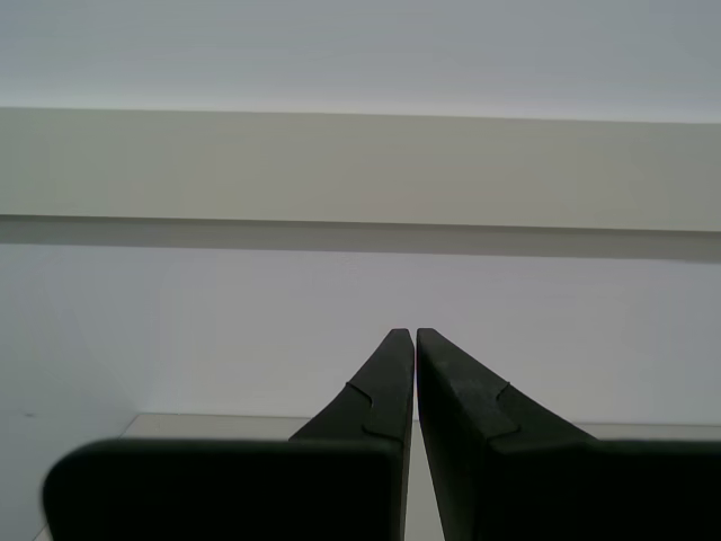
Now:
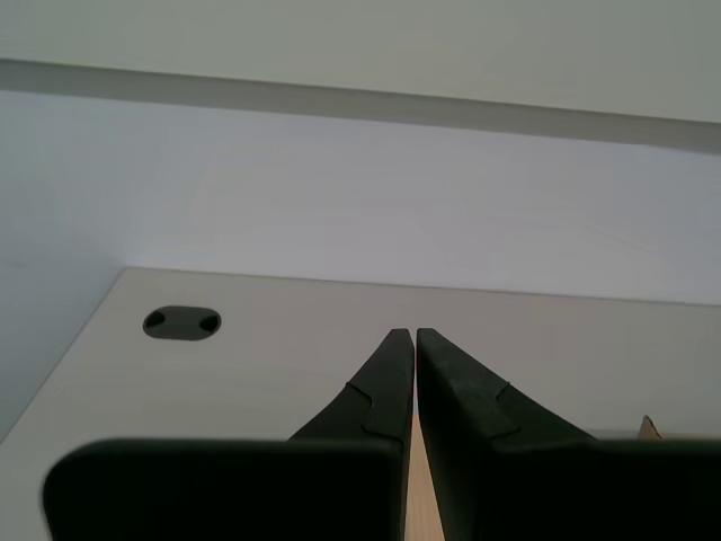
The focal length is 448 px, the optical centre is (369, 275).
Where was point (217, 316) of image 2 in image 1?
hidden
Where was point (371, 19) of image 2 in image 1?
[377, 170]
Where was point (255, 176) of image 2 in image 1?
[272, 314]
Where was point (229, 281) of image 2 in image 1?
[243, 423]
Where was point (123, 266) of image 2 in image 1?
[136, 412]
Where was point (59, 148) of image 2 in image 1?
[90, 296]
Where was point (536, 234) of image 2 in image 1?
[557, 358]
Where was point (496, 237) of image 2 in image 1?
[516, 363]
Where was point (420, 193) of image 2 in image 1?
[434, 322]
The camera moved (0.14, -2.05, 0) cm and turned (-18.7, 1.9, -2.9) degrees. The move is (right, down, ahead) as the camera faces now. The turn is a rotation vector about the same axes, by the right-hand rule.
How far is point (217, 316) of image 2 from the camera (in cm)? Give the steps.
In image 1: hidden, so can't triangulate
Depth ≈ 59.3 cm
